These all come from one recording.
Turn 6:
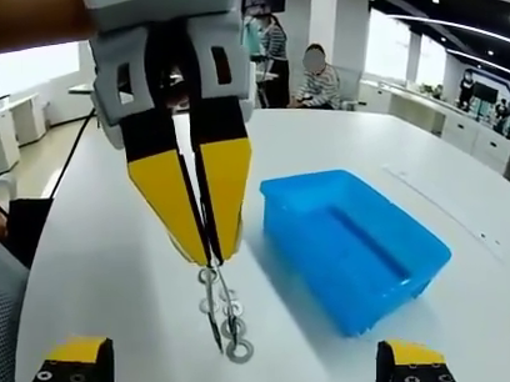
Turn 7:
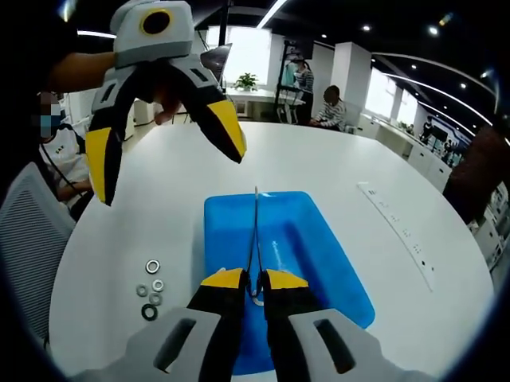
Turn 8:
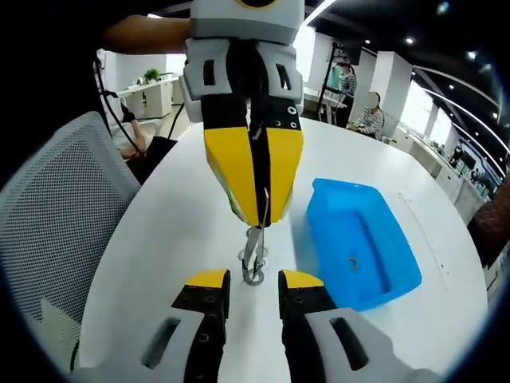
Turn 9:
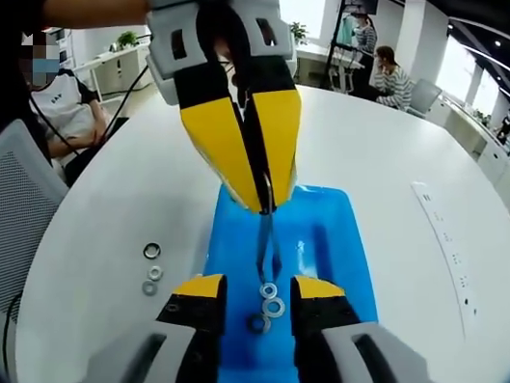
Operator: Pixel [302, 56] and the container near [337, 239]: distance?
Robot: My estimate is 204.4 centimetres.
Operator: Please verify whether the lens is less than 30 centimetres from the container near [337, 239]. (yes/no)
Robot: yes
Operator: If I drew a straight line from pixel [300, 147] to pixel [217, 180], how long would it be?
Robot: Estimated: 15.4 centimetres.
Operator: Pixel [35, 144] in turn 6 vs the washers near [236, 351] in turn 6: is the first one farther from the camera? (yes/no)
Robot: yes
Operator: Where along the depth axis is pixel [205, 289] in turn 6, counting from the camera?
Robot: The camera is 20.7 centimetres from pixel [205, 289] in turn 6.
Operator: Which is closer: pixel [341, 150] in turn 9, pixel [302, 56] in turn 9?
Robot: Pixel [341, 150] in turn 9 sits closer.
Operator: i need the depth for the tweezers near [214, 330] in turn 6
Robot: Around 17.3 centimetres.
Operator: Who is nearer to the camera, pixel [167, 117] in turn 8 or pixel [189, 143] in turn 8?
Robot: Going with pixel [189, 143] in turn 8.
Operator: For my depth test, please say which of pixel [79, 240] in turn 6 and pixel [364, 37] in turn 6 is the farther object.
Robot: The more distant is pixel [364, 37] in turn 6.
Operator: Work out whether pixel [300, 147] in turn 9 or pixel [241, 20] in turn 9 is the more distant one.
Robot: Pixel [300, 147] in turn 9 is the more distant one.
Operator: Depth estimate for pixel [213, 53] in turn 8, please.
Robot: Estimated at 7.7 centimetres.
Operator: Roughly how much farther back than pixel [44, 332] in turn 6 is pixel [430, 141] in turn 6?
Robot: 62.5 centimetres farther.
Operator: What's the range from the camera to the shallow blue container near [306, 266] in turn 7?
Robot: Close to 17.2 centimetres.
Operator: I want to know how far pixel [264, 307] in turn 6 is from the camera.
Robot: Estimated at 19.6 centimetres.
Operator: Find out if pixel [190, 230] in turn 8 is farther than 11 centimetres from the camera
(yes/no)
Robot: yes
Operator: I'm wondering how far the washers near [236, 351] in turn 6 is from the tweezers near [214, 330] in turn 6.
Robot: Best guess: 2.4 centimetres.
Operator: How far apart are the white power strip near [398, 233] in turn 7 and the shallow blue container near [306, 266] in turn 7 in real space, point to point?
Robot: 21.5 centimetres or so.
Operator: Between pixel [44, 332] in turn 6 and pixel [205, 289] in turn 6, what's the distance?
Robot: roughly 15.1 centimetres
